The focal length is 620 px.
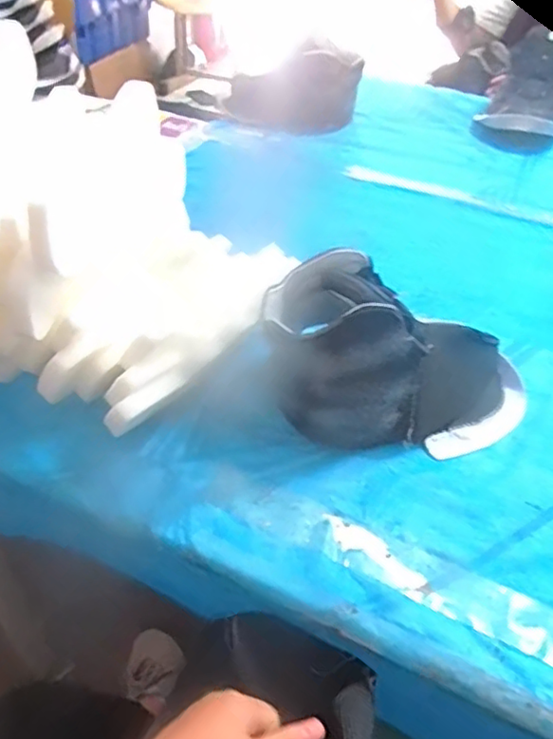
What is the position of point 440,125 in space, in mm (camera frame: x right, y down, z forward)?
(330, -489, 1252)

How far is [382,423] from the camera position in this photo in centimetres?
58.0

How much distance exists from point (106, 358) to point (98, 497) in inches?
5.10

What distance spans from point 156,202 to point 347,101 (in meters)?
0.634

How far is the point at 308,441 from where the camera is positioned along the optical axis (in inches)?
24.10

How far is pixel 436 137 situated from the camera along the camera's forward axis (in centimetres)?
121.0

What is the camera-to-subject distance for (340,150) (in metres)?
1.149

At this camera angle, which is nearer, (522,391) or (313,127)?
(522,391)

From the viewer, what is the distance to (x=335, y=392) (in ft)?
1.834

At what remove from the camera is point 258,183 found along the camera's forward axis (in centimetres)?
105.1

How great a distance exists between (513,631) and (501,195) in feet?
2.519

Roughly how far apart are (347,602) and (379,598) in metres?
0.026

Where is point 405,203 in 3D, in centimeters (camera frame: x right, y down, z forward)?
(20.9, -26.7, 100.5)

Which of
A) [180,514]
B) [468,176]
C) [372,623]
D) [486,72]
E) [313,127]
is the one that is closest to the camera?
[372,623]

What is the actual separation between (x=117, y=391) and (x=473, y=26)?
1741 millimetres

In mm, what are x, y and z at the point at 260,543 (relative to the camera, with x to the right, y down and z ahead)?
(-14, 147, 523)

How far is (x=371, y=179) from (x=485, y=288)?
34.9 cm

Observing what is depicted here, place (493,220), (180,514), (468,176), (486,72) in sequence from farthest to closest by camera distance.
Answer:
(486,72) → (468,176) → (493,220) → (180,514)

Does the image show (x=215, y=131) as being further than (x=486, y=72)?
No

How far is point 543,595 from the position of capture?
0.495 m

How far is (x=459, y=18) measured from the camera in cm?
177.7

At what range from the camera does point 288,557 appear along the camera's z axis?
0.514m

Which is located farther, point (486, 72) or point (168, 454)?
point (486, 72)
